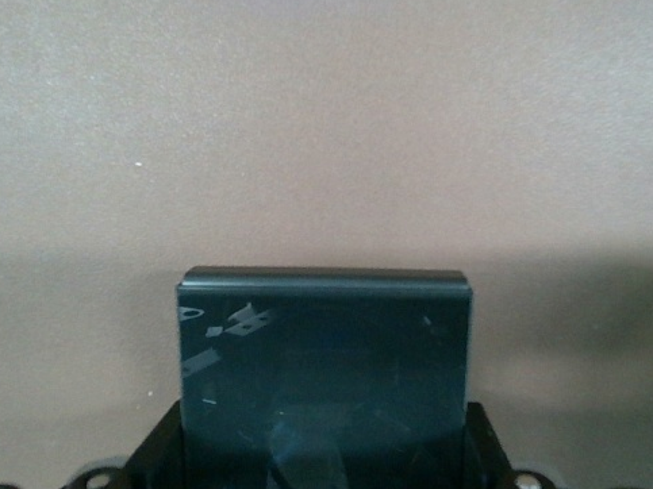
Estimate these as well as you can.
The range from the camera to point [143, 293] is 0.16 metres.
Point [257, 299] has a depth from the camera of 0.13 metres.
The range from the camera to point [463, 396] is 0.13 metres.
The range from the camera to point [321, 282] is 0.13 metres.
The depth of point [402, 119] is 0.16 metres.
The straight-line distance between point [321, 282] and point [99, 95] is 0.09 metres.
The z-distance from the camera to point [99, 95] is 0.16 metres.
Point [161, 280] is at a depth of 0.16 metres.
